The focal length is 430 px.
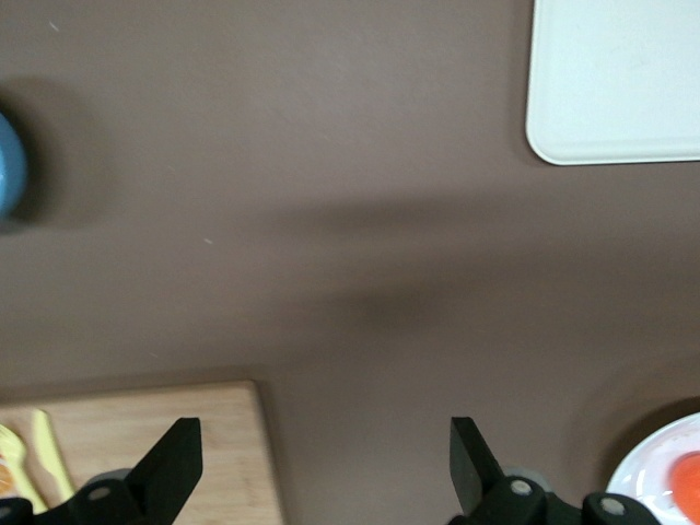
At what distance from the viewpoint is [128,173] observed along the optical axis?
386mm

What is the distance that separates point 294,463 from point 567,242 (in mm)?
367

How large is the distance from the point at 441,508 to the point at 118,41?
1.873 ft

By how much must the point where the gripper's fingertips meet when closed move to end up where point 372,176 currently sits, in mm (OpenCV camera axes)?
(27, -144, 217)

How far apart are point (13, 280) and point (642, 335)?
62.9 centimetres

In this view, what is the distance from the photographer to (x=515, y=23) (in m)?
0.344

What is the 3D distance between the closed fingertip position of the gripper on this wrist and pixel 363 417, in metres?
0.305

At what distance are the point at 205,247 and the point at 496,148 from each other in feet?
0.927

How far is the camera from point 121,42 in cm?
35.5

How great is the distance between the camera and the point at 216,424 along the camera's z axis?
1.452 feet

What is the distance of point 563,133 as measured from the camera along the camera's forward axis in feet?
1.194

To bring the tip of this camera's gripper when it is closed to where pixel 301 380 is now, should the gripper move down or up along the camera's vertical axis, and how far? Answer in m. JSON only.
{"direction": "down", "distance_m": 0.056}

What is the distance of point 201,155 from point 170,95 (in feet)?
0.184

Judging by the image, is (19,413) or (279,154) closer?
(279,154)

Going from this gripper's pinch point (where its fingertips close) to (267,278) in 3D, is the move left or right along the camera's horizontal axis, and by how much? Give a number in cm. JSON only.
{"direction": "left", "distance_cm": 7.3}

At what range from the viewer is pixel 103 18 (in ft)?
1.150

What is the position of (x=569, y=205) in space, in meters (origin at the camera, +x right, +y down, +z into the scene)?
(0.196, -0.056, 0.383)

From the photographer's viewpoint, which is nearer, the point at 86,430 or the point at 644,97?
the point at 644,97

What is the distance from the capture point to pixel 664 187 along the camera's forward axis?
0.377 meters

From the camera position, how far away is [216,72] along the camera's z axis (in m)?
0.360

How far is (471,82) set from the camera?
357 millimetres

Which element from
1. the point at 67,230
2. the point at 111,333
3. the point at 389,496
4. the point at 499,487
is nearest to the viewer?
the point at 499,487

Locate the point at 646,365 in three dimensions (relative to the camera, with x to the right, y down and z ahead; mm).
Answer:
(298, 100, 426)

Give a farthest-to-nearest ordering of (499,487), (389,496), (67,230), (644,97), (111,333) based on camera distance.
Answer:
(389,496), (111,333), (67,230), (644,97), (499,487)

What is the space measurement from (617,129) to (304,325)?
1.095ft

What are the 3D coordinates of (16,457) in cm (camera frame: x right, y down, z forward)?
(-36.3, 20.6, 45.4)
